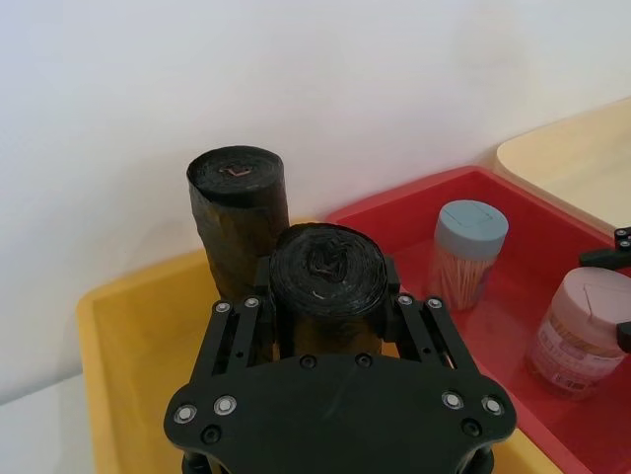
viewer distance to the yellow bin near [122, 347]: 10.6 in
the point at [494, 72] depth (from camera): 14.2 in
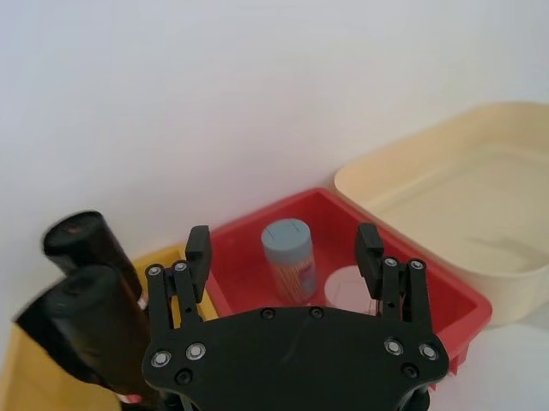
viewer distance to the slimmer roll near [87, 244]: 10.2 in
the garbage bag near [73, 335] depth (from camera): 7.8 in
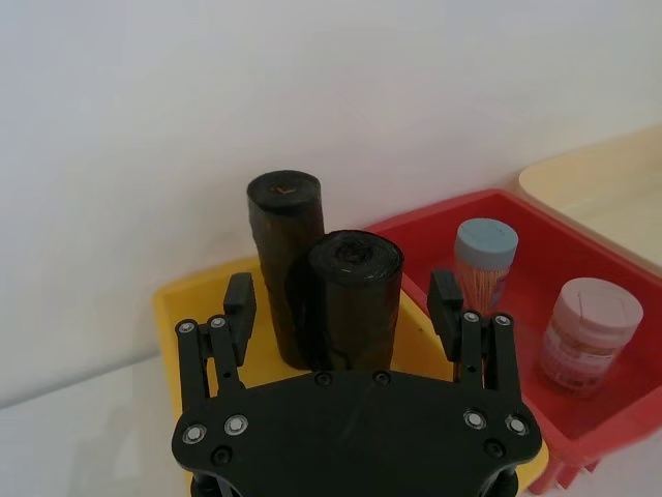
viewer distance to the garbage bag near [348, 300]: 7.8 in
the point at [486, 456] depth (from camera): 4.0 in
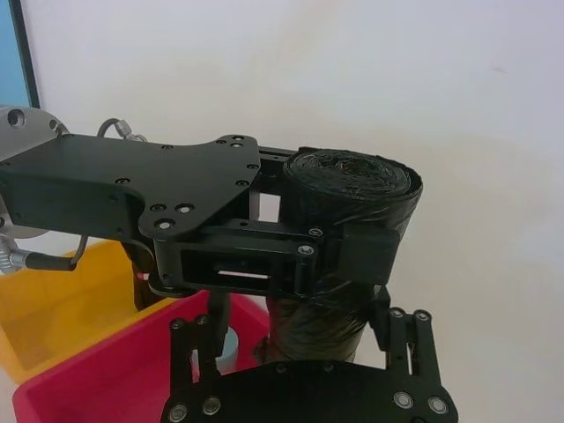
viewer distance to the point at [206, 145]: 6.1 in
the point at [33, 130] depth (from camera): 5.6 in
